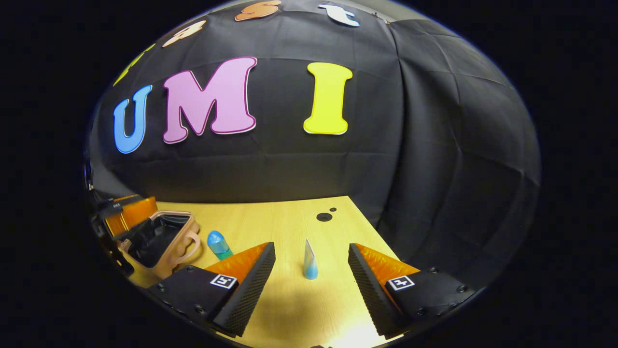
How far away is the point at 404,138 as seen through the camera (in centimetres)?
57.2

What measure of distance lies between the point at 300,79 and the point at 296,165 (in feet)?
1.13

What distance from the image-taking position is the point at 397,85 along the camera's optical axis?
475 millimetres

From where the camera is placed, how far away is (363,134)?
55.0 centimetres

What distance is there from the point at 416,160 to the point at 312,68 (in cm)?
56.4

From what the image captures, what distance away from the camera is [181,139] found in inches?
15.14

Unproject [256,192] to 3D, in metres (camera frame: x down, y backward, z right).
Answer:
(0.060, -0.579, -0.207)

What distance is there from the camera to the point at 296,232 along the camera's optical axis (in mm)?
449

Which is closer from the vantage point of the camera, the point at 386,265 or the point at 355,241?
the point at 386,265

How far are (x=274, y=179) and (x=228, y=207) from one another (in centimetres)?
24.8

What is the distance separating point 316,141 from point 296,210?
296 millimetres

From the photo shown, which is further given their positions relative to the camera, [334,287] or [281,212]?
[281,212]

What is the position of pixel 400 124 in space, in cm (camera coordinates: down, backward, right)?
(-26.8, -55.6, 39.5)

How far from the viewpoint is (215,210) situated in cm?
53.8

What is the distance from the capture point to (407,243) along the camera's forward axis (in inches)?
23.20

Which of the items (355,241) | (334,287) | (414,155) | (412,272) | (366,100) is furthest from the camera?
(414,155)

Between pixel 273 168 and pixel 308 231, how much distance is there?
271mm

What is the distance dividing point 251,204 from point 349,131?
19.84 inches

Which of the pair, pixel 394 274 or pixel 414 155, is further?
pixel 414 155

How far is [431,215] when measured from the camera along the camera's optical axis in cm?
49.0

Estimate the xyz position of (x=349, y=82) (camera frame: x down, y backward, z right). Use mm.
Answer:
(-388, -443, 144)

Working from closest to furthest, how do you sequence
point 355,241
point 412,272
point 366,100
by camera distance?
point 412,272, point 355,241, point 366,100

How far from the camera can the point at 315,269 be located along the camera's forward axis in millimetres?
266
